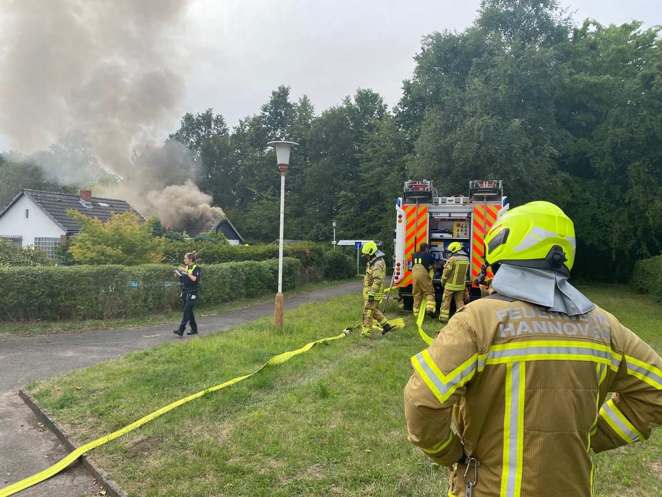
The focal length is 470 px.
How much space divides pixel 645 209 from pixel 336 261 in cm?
1408

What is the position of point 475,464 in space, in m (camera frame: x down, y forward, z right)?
(0.78, 1.69, 0.52)

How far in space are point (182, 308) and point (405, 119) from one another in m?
28.4

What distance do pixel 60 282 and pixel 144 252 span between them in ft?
11.4

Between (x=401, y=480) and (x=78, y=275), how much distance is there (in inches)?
357

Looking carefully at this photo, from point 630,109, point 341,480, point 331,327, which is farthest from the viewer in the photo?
point 630,109

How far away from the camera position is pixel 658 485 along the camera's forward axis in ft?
11.6

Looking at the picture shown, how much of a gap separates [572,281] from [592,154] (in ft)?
21.7

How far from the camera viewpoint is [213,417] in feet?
15.6

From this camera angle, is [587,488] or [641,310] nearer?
[587,488]

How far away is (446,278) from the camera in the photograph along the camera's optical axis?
984 cm

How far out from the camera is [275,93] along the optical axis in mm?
54562

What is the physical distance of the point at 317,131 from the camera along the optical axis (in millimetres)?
44344

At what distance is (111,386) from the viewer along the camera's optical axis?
5.73 m

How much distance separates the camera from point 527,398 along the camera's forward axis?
157 cm

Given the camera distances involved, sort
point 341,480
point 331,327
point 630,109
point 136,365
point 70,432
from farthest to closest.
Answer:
point 630,109
point 331,327
point 136,365
point 70,432
point 341,480

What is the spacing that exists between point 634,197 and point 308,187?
90.1ft

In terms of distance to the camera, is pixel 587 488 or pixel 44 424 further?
pixel 44 424

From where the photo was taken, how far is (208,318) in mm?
11492

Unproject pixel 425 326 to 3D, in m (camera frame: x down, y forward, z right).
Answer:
(1.56, 9.48, 1.91)

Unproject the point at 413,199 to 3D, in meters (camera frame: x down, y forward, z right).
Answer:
(-1.14, 10.95, 1.92)

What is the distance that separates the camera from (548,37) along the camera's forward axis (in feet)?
66.8

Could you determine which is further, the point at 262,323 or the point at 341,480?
the point at 262,323
